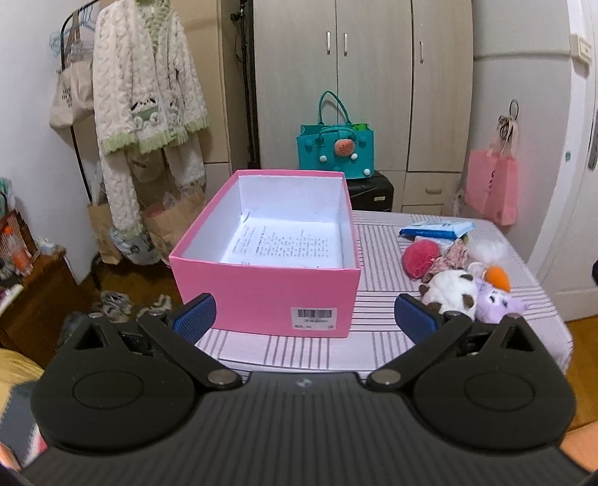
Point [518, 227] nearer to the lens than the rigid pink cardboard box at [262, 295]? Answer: Nope.
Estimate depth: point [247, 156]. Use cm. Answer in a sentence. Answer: The camera is separated from point [247, 156] by 149.2 cm.
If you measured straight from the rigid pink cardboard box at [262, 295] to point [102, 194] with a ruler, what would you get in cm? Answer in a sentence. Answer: The distance of the rigid pink cardboard box at [262, 295] from point [102, 194] is about 134.4 cm.
